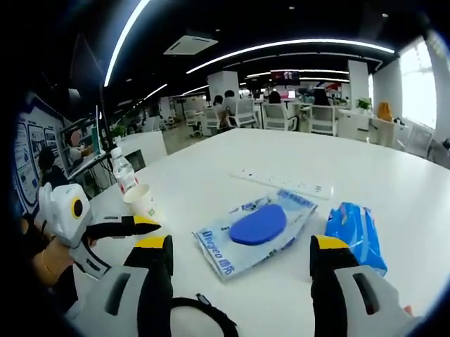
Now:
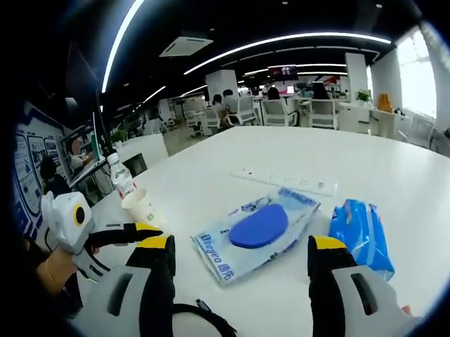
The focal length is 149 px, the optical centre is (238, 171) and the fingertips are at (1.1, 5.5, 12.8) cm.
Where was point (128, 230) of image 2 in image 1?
[126, 223]
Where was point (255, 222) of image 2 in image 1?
[255, 221]
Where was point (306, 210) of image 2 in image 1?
[304, 211]
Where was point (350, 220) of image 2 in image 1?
[345, 221]
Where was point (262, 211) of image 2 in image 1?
[262, 211]
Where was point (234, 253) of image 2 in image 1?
[234, 249]
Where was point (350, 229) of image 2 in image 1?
[345, 230]
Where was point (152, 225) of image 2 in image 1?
[151, 219]
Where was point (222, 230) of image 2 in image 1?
[223, 227]
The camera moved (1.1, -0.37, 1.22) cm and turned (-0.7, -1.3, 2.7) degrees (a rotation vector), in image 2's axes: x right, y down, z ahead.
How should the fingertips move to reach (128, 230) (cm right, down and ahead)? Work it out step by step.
Match in image 1: (126, 223)
Lens distortion: too large to triangulate
Depth by eye ≈ 17.7 cm
Right of the camera ≈ -17.8 cm
Down from the camera ≈ 9.6 cm
Offset = (right, down, depth) - fingertips = (-17.8, 9.6, 17.7) - (1.1, 5.5, 12.8) = (-18.9, 4.1, 4.9) cm
Is that point where the fingertips would close? no
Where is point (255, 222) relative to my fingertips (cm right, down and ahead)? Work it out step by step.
Match in image 1: (255, 221)
Lens distortion: small
Corrected for the turn = (255, 221) rotated by (0.7, 1.3, -2.7) degrees = (261, 218)
Parallax in x = 261 - 255 = 6 px, too small to triangulate
Depth by eye ≈ 24.5 cm
Right of the camera ≈ 2.9 cm
Down from the camera ≈ 8.9 cm
Offset = (right, down, depth) - fingertips = (2.9, 8.9, 24.5) - (1.1, 5.5, 12.8) = (1.8, 3.4, 11.7) cm
Is that point where the fingertips would close? no
